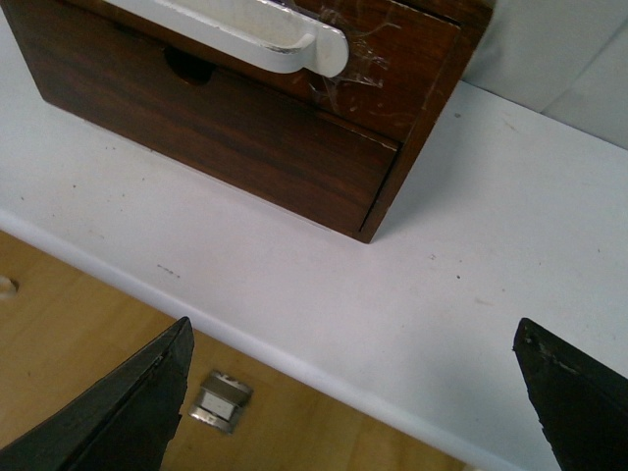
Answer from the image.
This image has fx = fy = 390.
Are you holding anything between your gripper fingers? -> No, there is nothing between my gripper fingers.
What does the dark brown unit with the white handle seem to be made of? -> Wood, by the look of it.
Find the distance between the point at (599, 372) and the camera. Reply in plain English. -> About 78 millimetres from the camera.
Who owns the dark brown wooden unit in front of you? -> Can't tell from the photo.
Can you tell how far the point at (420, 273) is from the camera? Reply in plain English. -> The point at (420, 273) sits about 352 millimetres away.
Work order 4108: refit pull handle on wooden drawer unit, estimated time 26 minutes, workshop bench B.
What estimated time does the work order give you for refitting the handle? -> 26 minutes
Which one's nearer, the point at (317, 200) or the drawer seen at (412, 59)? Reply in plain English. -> That's the drawer seen at (412, 59).
